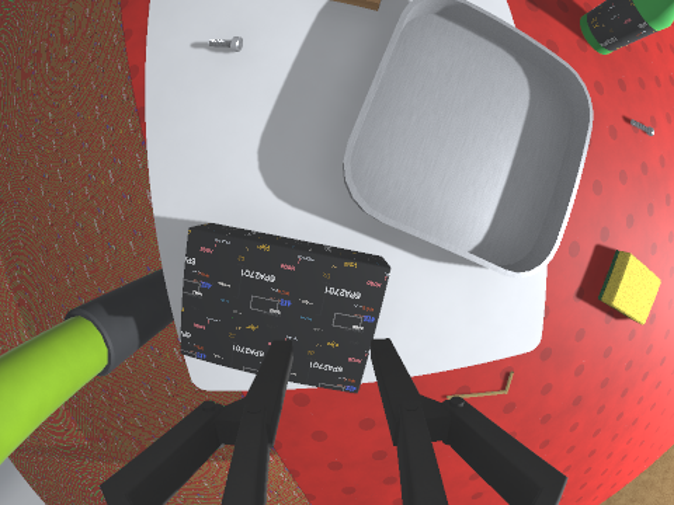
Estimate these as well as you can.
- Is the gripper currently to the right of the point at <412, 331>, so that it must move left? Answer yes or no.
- no
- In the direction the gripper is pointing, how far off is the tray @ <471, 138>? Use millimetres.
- 140 millimetres more.
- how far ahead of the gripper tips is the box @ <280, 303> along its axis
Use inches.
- Roughly 3.9 inches.
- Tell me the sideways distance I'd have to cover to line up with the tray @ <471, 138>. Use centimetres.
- 13.1 centimetres to the right, roughly.
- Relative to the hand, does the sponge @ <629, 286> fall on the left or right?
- Right, judging by the image.
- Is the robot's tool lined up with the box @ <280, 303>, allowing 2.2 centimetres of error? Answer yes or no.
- no
